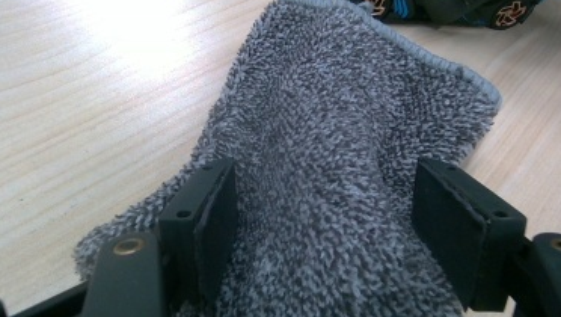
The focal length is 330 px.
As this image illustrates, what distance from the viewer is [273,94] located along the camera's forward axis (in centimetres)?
13.0

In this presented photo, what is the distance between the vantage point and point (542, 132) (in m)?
0.15

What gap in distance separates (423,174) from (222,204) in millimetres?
56

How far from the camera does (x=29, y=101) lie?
14.1 centimetres

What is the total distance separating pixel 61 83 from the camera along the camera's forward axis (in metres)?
0.15

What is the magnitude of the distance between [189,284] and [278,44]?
0.11 meters

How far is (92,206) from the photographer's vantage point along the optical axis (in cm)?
11.7

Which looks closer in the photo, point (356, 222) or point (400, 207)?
point (356, 222)

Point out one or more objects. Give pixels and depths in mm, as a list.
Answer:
- grey terry-pile cloth (335,168): 96 mm

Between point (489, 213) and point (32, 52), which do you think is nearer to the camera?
point (489, 213)

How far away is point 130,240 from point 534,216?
146 millimetres

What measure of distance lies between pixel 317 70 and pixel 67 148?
0.339ft

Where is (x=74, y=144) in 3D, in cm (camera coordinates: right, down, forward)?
(-8.1, -0.6, 13.1)

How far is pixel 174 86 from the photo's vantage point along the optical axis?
15.2 cm

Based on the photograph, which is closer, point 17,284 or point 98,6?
point 17,284

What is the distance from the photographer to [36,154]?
127 mm

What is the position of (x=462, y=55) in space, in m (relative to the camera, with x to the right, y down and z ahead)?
(0.104, -0.059, 0.183)

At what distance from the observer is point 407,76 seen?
14.0 cm
